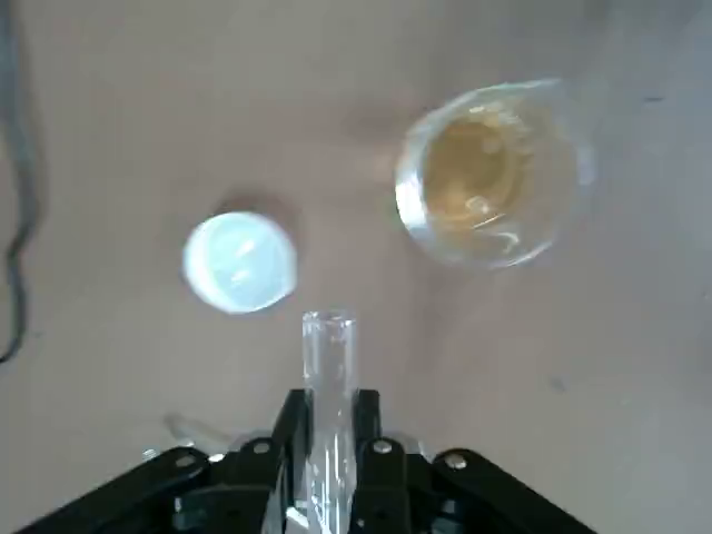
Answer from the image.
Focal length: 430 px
### the depth at point <218, 67> in millimetres? Digits only.
259

### Give the depth of point <695, 250> relative to the camera. Measure in millimetres. Digits only.
296

### For this image, determine the depth of the little white dish at <239, 261>. Measure in millimetres. Digits only.
280

### Estimate depth: point <426, 80>. Measure in millimetres. Digits only.
259

### How far away does point <332, 23> sit from the point where this was shot in millimetres? Digits only.
250

### Could you estimate how far point <574, 45> is from the camera in millimetres? Digits only.
252

### How far from the camera would you say point <61, 55> is in millimetres? Digits only.
258

